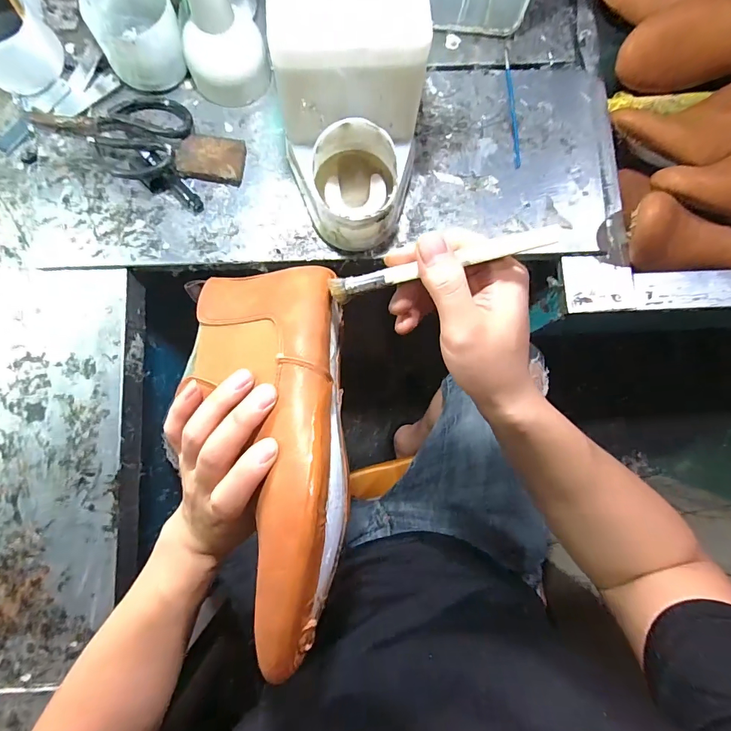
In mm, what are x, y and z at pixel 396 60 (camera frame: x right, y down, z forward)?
(26, -258, 326)

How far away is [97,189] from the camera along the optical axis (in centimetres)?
43.8

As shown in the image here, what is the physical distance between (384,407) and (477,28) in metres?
0.794

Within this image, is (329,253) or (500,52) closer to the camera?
(329,253)

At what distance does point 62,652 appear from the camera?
1.264 feet

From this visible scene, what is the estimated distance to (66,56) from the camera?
1.497 ft

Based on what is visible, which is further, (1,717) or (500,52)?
(500,52)

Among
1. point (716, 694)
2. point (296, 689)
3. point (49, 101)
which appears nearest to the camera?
point (716, 694)

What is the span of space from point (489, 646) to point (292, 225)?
0.446 metres

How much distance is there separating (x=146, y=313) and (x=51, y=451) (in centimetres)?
17.9

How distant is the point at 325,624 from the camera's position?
14.60 inches

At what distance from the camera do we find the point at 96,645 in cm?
32.0

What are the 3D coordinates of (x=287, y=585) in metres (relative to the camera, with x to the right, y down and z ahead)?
(-0.044, 0.126, 0.222)

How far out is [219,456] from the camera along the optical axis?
24.9 cm

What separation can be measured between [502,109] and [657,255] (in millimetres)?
253

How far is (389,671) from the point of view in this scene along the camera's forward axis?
313 millimetres

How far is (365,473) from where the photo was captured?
676mm

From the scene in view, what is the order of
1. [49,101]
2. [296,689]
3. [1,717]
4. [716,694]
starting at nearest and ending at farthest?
1. [716,694]
2. [296,689]
3. [1,717]
4. [49,101]

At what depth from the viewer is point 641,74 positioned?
0.460 metres

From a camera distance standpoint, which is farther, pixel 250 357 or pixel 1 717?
pixel 1 717

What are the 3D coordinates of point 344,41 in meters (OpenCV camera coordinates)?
(-0.017, -0.266, 0.318)

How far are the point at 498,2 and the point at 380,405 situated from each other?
821mm

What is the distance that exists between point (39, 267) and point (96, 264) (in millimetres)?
64
